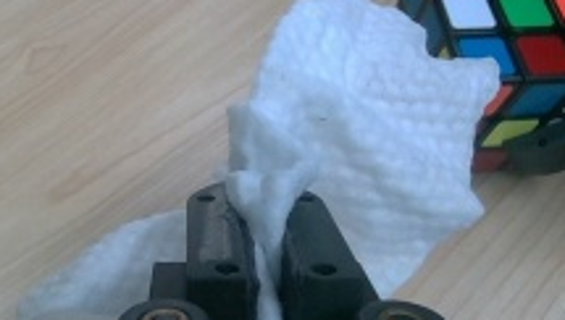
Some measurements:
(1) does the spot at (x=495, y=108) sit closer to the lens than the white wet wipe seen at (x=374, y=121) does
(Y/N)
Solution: N
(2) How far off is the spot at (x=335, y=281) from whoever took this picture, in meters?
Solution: Looks like 0.078 meters.
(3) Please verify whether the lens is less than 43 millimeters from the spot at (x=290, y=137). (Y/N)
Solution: N
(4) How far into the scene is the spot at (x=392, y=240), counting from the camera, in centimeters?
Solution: Maybe 11.6 centimeters.
